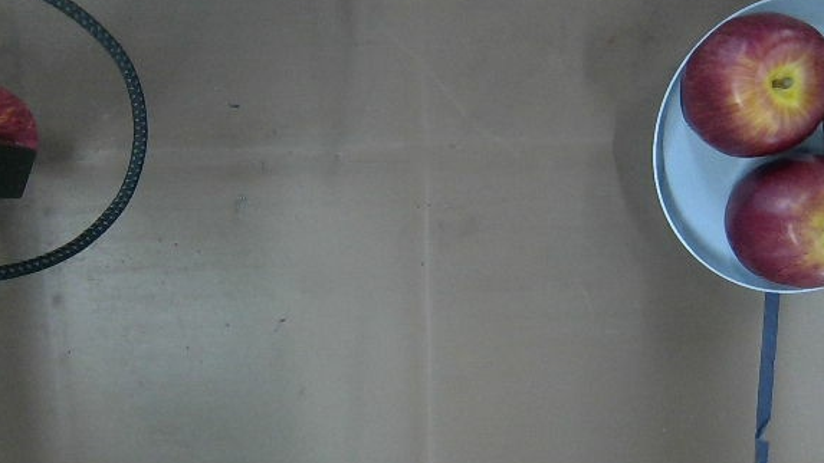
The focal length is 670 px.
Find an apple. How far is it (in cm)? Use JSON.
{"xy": [760, 82], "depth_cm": 35.5}
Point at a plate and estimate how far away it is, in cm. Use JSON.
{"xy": [695, 177], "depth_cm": 42.4}
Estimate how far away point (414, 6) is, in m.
0.412
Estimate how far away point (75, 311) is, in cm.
44.0
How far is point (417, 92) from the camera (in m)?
0.421
